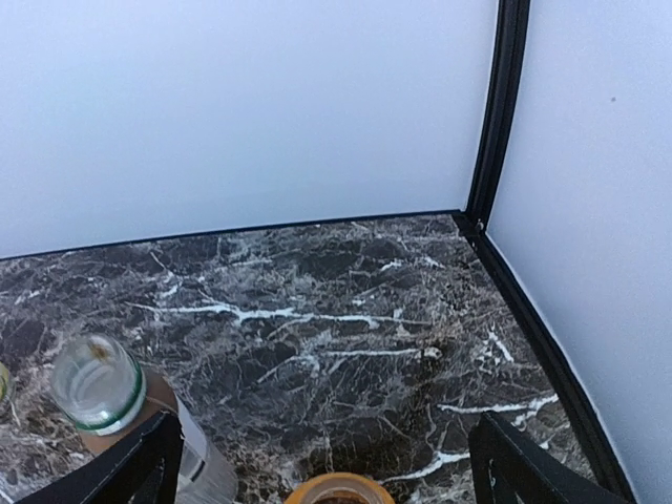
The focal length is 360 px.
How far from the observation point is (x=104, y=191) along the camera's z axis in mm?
430

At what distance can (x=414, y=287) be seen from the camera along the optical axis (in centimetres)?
38.3

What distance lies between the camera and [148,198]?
1.479 feet

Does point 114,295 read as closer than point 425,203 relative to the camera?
Yes

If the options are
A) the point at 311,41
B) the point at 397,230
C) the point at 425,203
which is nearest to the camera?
the point at 311,41

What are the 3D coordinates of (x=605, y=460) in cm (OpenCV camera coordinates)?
(24.3, 18.1, 21.0)

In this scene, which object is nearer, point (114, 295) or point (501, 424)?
point (501, 424)

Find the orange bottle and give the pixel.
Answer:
(338, 489)

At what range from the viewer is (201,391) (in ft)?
0.94

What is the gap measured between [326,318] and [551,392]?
0.761ft

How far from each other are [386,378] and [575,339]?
0.23m

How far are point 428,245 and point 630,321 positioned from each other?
25.7cm

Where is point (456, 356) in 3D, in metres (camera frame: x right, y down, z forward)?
(0.121, 0.096, 0.310)

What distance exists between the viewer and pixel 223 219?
0.49m

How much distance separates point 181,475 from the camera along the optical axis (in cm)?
14.7

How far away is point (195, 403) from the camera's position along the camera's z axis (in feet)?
0.91

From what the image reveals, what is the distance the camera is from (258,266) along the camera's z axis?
41.4cm

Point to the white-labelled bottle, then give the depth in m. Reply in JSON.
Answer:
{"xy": [100, 383], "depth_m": 0.114}

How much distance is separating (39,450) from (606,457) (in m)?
0.51
